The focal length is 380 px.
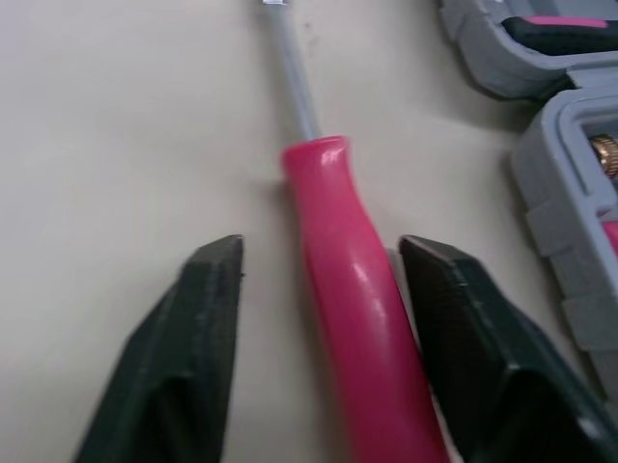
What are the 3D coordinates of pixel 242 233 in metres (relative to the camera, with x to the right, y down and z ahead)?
(-0.018, 0.001, 0.103)

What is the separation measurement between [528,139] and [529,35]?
34 mm

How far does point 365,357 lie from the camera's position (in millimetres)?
79

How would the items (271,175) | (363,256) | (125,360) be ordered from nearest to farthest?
(125,360), (363,256), (271,175)

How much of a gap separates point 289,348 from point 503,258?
0.07m

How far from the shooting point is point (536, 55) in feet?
0.37

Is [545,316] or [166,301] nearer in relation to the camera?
[166,301]

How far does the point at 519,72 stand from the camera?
0.12 meters

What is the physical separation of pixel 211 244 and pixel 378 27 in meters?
0.10

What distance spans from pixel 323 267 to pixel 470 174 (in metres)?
0.06

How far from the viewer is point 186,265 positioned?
76mm

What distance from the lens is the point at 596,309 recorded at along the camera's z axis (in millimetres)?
92

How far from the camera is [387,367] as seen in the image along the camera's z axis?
0.257 ft

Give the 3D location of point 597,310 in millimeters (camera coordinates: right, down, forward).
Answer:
(70, 19, 92)

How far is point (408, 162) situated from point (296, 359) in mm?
66

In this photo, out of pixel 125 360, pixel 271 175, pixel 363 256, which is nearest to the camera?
pixel 125 360

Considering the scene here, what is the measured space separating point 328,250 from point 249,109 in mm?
53

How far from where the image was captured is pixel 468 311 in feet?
0.22

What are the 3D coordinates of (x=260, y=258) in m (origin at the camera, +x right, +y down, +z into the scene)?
(-0.013, 0.007, 0.101)

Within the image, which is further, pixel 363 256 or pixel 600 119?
pixel 600 119

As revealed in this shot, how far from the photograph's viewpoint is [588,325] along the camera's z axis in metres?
0.10

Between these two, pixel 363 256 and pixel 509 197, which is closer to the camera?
pixel 363 256

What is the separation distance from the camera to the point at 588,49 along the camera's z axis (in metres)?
0.12
